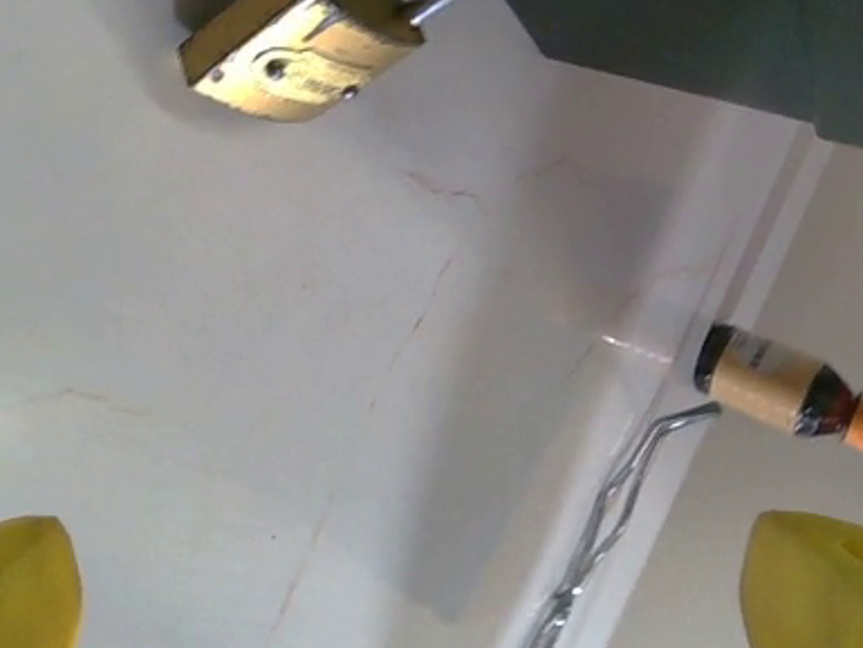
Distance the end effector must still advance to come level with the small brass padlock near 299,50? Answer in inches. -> approx. 2.2 in
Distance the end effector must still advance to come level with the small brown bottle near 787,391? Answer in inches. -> approx. 12.9 in
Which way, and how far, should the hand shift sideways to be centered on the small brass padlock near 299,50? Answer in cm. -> left 1.6 cm
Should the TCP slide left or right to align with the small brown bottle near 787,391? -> right
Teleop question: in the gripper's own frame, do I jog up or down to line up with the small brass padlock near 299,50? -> up
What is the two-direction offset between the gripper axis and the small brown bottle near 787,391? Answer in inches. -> right 8.3 in, down 8.5 in
